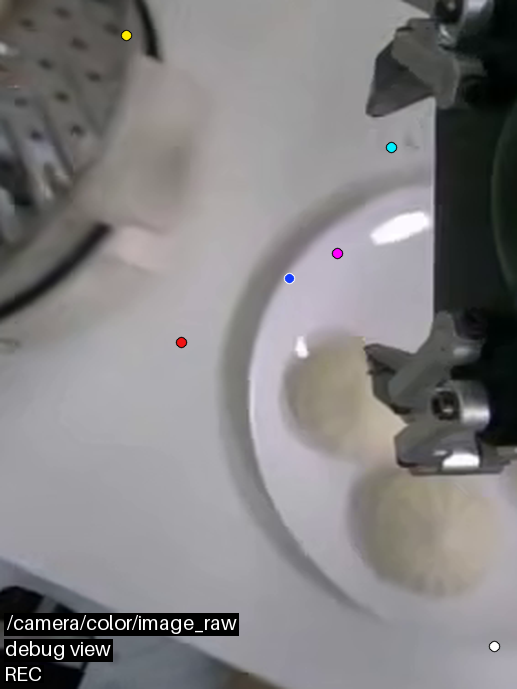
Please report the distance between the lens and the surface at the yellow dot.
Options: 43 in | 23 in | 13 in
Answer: 13 in
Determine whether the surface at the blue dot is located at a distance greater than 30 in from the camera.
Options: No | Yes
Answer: No
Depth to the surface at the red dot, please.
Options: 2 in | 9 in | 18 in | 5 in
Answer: 18 in
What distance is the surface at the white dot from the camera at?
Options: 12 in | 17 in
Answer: 17 in
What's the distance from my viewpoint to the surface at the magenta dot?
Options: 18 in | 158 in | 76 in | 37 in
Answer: 18 in
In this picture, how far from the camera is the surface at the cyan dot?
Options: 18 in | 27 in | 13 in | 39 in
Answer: 18 in
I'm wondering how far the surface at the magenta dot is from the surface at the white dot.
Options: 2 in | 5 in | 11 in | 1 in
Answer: 11 in
